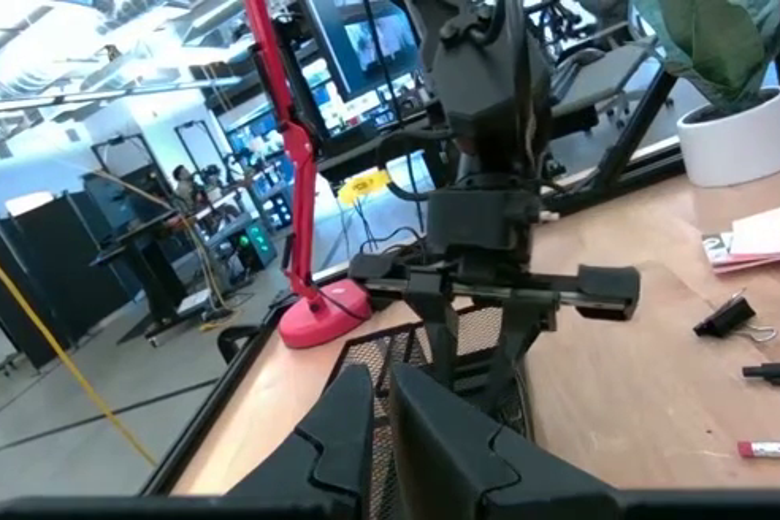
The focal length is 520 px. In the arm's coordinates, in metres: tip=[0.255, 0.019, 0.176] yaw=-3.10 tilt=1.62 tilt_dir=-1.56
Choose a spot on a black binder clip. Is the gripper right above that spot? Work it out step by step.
Black binder clip: pixel (725, 324)
Where the gripper would land: below the picture
Offset right in the picture ≈ 0.210 m
Offset up in the picture ≈ 0.227 m
Picture right, in the arm's axes = (cos(yaw), sin(yaw)) = (cos(-3.10), sin(-3.10)) = (-0.999, -0.042)
Picture up, in the arm's axes = (-sin(yaw), cos(yaw)) = (0.042, -0.999)
Move = offset right × picture right + offset up × picture up = 0.210 × (-0.999, -0.042) + 0.227 × (0.042, -0.999) = (-0.200, -0.236) m
Goal = tip + move = (0.255, 0.019) + (-0.200, -0.236) = (0.055, -0.217) m
Distance to move = √((-0.200)² + (-0.236)²) = 0.309 m
Lined up (within 0.02 m)? 0.309 ≥ 0.02, so no
